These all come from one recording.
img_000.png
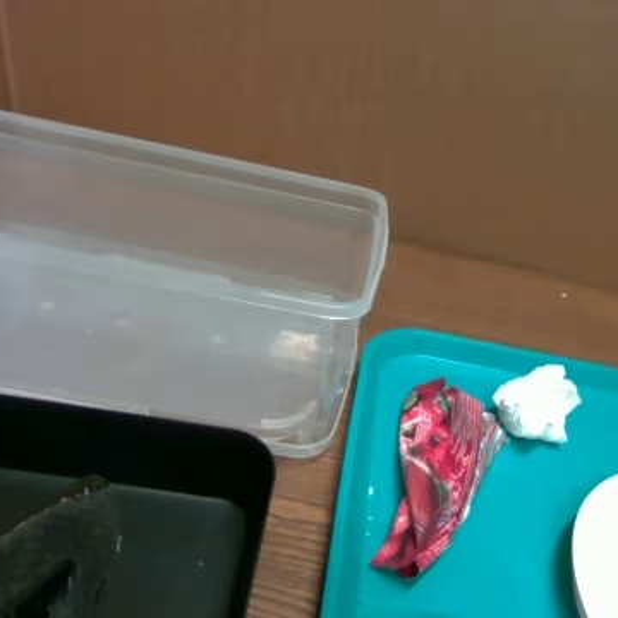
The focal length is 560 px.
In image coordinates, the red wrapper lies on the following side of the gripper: right.
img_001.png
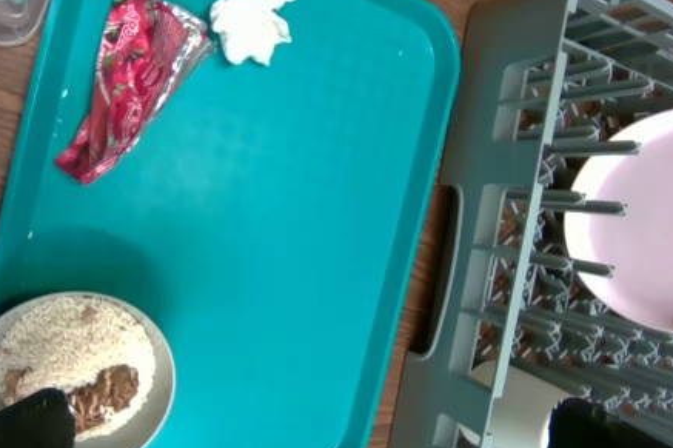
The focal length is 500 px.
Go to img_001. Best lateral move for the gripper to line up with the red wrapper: left.
